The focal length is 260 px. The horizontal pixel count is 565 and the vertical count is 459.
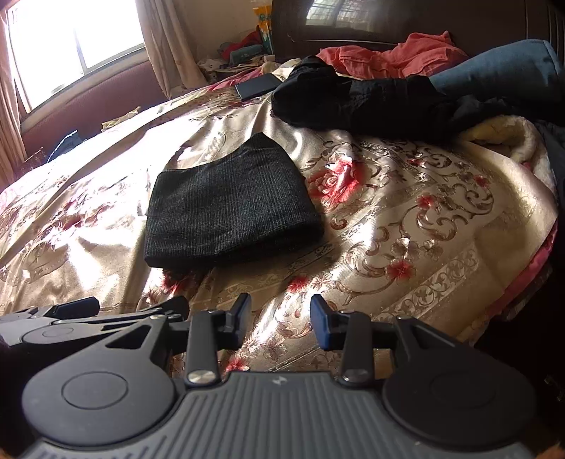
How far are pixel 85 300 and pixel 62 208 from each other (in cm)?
53.3

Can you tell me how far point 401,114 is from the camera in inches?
14.63

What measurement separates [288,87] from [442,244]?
0.397m

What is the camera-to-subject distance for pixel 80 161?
757 mm

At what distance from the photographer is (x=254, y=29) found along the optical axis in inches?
66.21

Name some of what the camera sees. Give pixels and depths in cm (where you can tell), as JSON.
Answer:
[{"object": "pants", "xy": [230, 219], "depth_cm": 32.6}, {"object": "cream fleecy blanket", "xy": [509, 138]}, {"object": "bright window", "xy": [74, 46]}, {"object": "blue garment", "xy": [501, 67]}]

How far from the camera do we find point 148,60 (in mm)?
1640

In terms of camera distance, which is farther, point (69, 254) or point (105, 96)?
point (105, 96)

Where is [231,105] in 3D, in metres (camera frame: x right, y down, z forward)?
(-0.155, -0.437, 0.783)

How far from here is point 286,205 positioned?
1.004ft

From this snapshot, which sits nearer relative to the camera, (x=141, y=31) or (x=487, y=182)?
(x=487, y=182)

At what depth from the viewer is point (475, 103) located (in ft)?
0.988

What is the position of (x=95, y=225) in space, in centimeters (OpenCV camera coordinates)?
(-35.0, -2.3, 41.5)

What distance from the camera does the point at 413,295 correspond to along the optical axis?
223 millimetres

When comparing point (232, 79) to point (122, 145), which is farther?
point (232, 79)

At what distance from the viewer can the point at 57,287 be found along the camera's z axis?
12.41 inches

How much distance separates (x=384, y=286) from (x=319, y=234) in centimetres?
9.8

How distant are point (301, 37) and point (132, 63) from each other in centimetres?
157.2
